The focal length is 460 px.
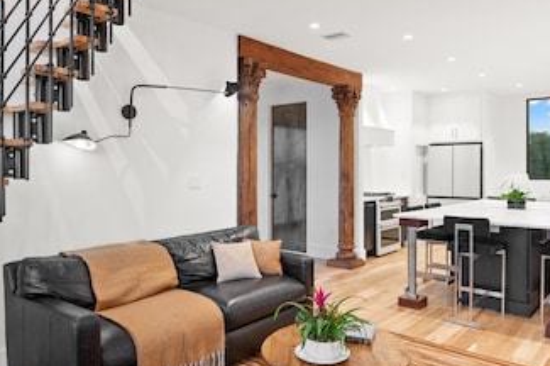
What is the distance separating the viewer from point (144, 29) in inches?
158

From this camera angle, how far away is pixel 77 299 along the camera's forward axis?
116 inches

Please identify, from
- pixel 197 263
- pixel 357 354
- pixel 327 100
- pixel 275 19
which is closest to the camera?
pixel 357 354

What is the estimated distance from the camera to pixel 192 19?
4363 millimetres

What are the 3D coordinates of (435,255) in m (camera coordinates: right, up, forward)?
(2.48, -1.10, 7.11)

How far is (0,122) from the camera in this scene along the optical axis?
2.67 meters

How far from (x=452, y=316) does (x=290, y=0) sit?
3.22 m

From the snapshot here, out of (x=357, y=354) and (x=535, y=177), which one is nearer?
(x=357, y=354)

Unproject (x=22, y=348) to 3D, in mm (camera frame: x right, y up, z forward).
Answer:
(-1505, -985, 2792)

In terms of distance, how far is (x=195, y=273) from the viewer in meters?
3.68

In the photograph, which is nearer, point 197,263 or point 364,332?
point 364,332

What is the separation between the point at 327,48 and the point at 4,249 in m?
3.83

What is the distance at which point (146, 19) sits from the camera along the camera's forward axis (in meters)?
4.04

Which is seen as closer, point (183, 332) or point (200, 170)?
point (183, 332)

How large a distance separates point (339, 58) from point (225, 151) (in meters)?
2.09

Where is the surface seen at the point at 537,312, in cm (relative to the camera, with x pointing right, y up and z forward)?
(255, -125, 448)

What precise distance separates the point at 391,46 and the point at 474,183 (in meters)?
3.89

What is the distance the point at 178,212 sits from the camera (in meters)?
4.30

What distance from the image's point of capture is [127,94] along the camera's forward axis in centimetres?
388

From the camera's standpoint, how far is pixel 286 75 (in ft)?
18.8

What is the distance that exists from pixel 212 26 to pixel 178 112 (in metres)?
0.98

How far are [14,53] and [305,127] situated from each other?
4.70 metres

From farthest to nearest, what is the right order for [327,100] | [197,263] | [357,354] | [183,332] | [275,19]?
[327,100]
[275,19]
[197,263]
[183,332]
[357,354]
